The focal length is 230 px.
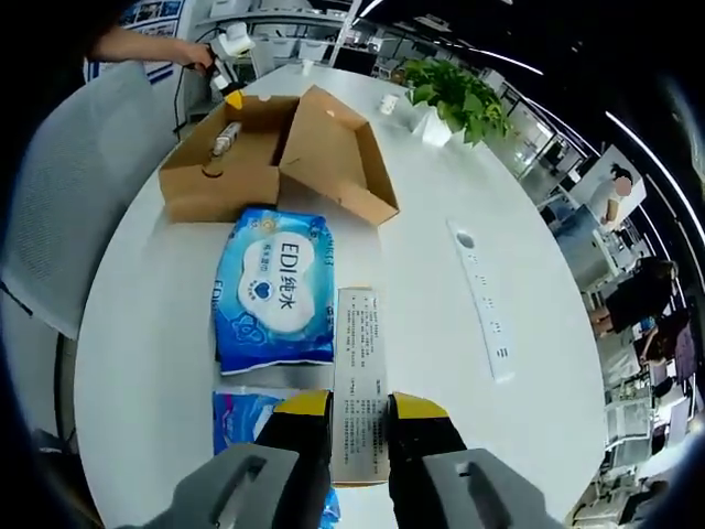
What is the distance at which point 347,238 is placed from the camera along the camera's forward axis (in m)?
0.313

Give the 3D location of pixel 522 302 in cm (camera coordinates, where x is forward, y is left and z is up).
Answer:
(38.1, -32.0, -3.6)

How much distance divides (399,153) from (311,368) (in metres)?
0.516

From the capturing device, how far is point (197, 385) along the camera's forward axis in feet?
0.552

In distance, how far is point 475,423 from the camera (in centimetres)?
23.4

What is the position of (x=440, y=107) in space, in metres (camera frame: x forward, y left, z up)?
(0.457, -0.208, 0.466)

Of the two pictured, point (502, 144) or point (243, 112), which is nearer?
point (243, 112)

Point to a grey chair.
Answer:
(44, 220)

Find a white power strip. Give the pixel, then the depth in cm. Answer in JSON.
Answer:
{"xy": [485, 308], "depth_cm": 33.5}

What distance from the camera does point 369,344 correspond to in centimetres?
12.6

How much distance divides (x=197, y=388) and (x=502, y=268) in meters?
0.521

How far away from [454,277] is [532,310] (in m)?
0.221

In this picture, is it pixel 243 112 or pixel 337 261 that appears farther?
pixel 243 112

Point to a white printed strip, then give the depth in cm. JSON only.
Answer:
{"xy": [360, 364], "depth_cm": 11.8}

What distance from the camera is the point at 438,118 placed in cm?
54.0

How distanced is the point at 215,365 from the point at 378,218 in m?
0.262

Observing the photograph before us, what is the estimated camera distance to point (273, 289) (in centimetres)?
20.6

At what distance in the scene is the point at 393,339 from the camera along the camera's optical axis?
0.260 meters

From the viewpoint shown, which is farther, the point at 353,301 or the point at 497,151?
the point at 497,151

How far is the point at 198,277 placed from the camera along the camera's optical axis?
0.219 meters
